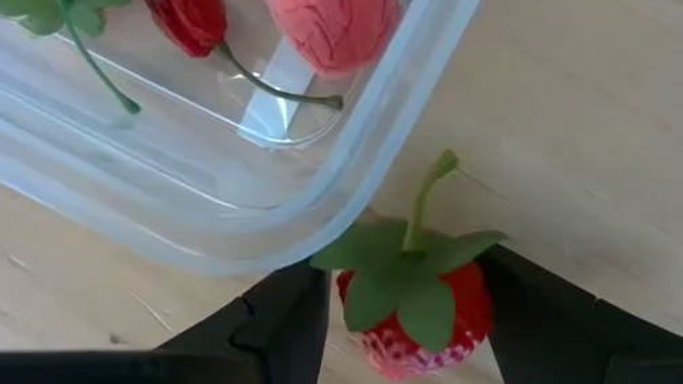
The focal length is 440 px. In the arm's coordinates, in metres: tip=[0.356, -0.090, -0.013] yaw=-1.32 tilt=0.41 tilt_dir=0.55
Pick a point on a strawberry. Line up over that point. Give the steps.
Strawberry: pixel (412, 307)
Going straight down, the gripper lands at: (412, 265)
Offset right in the image: about 0.000 m
Offset up in the image: about -0.006 m
Image right, in the arm's axes = (cos(yaw), sin(yaw)) = (cos(-1.32), sin(-1.32)) = (0.248, -0.969)
Image up, in the arm's axes = (-sin(yaw), cos(yaw)) = (0.969, 0.248)
Move = offset right * image right + offset up * image up = 0.000 * (0.248, -0.969) + (-0.006) * (0.969, 0.248) = (-0.006, -0.001) m
New position = tip + move = (0.356, -0.090) + (-0.006, -0.001) = (0.350, -0.091) m
Distance to move = sqrt((-0.006)^2 + (-0.001)^2) = 0.006 m
Lined up to begin with (within 0.02 m)? 0.006 < 0.02, so yes
